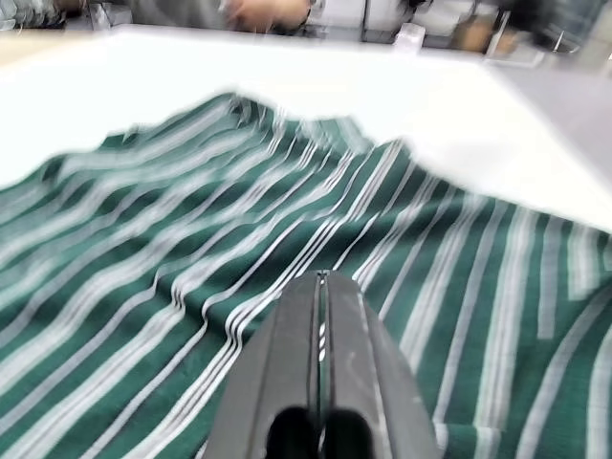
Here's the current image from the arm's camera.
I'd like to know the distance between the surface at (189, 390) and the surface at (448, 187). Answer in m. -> 0.212 m or so.
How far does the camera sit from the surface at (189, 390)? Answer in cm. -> 12.9 cm, roughly.
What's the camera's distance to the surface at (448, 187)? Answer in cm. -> 22.0 cm, roughly.
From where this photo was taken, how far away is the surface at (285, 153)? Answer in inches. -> It's about 10.4 in away.
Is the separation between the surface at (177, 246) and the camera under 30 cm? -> yes
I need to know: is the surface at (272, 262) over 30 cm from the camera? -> no
